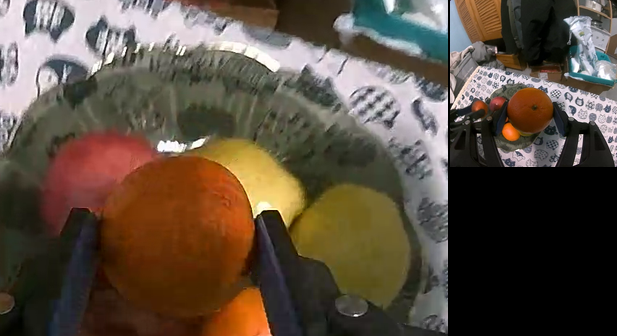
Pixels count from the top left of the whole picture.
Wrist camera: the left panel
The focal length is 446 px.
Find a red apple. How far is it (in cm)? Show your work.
Pixel: (88, 171)
Edges: (40, 214), (127, 134)
Size in the image = sqrt((127 - 40)^2 + (214 - 134)^2) = 118 px
Physical size: about 5.8 cm
Depth = focal length * physical size / size in the image = 446 * 5.8 / 118 = 21.9 cm
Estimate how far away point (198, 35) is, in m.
0.320
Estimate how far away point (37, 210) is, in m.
0.246
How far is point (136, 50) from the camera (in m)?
0.310
